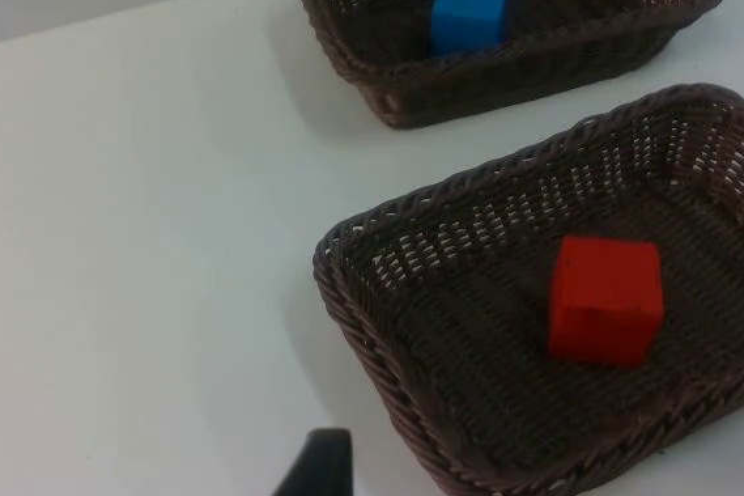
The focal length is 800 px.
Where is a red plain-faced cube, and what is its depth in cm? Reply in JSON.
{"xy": [606, 302], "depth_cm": 41.4}
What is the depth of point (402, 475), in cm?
42.3
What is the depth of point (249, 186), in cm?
57.3
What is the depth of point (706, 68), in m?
0.63
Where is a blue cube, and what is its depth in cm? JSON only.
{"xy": [468, 8], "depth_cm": 58.0}
